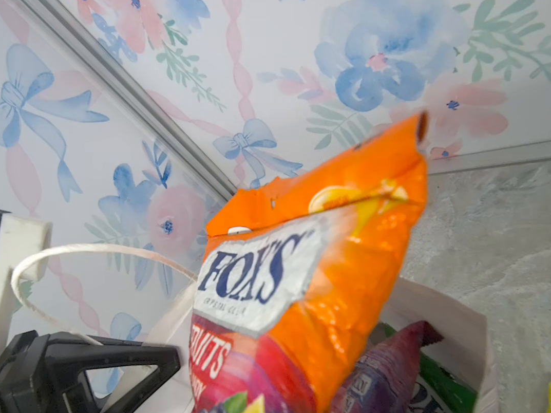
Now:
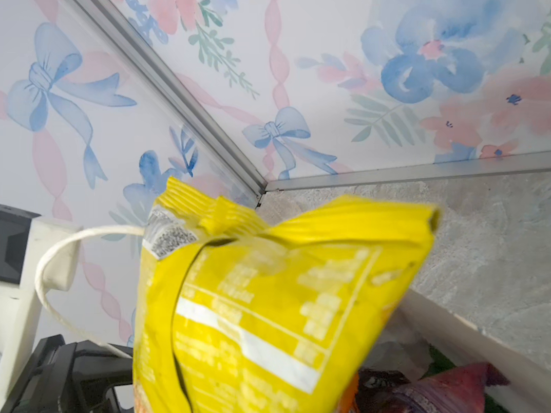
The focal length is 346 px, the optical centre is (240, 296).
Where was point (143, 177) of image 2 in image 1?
[117, 190]
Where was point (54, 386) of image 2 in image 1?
[26, 368]
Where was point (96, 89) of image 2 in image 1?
[68, 106]
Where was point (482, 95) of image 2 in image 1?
[425, 102]
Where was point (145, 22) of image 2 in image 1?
[114, 42]
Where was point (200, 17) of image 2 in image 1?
[166, 37]
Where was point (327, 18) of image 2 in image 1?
[282, 35]
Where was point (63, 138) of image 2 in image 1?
[36, 153]
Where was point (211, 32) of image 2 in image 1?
[177, 50]
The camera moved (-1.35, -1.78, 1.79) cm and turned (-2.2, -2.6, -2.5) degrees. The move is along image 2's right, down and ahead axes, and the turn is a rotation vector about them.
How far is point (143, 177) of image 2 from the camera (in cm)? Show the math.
In image 1: (117, 190)
Lens distortion: small, but non-square pixels can throw off triangulation
Depth by eye ≈ 60.6 cm
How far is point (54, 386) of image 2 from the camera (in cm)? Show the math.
In image 1: (26, 368)
Lens distortion: small, but non-square pixels can throw off triangulation
Depth by eye ≈ 17.1 cm
